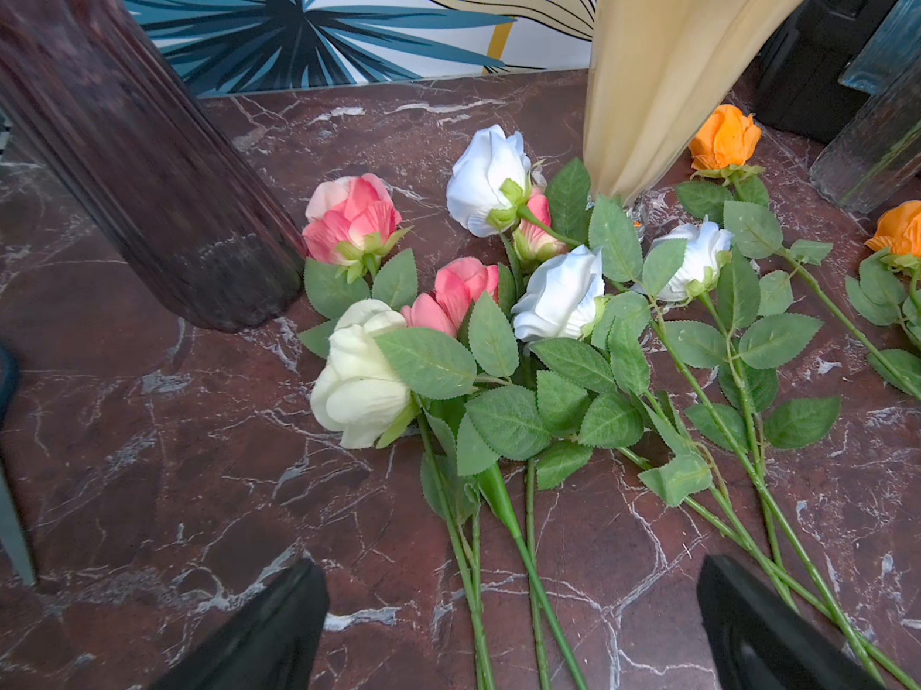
Relative to where the gripper currently aims, the orange tulip at pixel 721,147 lies 8.2 in to the right and 3.1 in up.
The approach-axis offset between the TCP and the orange tulip at pixel 721,147 is 14.6 in.
